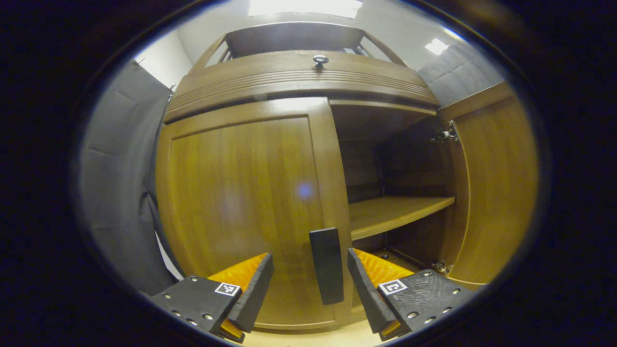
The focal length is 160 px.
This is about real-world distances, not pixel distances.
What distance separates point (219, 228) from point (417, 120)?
456 millimetres

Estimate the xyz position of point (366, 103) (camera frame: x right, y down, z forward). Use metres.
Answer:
(0.098, -0.137, 0.216)

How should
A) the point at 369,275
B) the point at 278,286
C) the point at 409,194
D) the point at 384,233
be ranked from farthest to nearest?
the point at 384,233
the point at 409,194
the point at 278,286
the point at 369,275

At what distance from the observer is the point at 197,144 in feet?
0.544

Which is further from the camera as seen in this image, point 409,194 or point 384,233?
point 384,233

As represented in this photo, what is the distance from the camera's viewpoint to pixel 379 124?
33.0cm

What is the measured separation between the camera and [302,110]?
190mm

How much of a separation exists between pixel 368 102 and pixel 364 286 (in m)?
0.273

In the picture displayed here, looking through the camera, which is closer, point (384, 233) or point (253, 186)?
point (253, 186)

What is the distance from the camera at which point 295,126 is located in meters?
0.188

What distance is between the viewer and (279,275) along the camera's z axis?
0.547 feet

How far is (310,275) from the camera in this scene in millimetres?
171

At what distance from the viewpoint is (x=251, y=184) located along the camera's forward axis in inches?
6.80

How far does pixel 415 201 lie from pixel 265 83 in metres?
0.428

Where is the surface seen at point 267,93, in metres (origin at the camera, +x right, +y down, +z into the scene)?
(-0.057, -0.136, 0.188)

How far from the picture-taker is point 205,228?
0.521ft

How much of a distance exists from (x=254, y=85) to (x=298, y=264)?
298mm

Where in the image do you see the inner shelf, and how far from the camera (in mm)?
(397, 214), 252 mm

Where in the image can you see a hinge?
(445, 134)
